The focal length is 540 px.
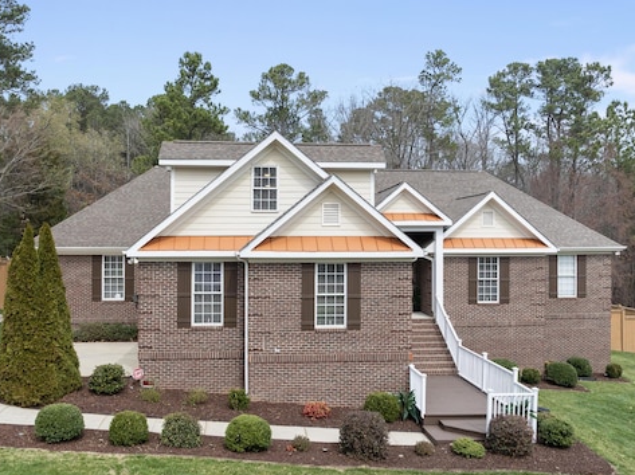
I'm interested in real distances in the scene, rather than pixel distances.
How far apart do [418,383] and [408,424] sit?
3.18ft

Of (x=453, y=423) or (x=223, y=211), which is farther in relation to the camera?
(x=223, y=211)

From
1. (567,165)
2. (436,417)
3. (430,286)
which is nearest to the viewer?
(436,417)

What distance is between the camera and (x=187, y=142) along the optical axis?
1627cm

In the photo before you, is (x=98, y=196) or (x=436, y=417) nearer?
(x=436, y=417)

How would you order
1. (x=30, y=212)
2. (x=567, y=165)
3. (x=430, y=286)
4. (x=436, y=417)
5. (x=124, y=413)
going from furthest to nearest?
(x=567, y=165) > (x=30, y=212) > (x=430, y=286) > (x=436, y=417) > (x=124, y=413)

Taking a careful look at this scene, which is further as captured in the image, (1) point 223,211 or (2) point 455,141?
(2) point 455,141

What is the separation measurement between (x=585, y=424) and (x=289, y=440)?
760 centimetres

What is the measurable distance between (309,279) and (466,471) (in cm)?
547

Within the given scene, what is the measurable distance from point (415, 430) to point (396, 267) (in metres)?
3.84

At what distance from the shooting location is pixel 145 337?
13435 millimetres

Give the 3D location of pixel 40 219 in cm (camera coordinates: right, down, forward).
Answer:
(-1742, -115, 3318)

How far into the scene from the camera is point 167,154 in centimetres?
1521

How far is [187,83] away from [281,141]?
2767 centimetres

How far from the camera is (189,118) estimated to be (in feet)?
122

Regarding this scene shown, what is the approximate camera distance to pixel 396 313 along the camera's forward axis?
44.2 ft

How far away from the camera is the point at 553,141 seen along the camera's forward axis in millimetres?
43198

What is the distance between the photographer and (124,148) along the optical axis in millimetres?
52145

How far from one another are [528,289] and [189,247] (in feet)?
38.7

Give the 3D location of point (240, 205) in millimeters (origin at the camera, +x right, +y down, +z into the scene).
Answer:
(-2075, -856, 14403)

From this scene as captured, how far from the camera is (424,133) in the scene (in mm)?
43207

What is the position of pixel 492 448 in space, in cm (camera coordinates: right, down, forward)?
(354, 429, 1100)

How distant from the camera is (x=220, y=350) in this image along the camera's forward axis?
13655 mm
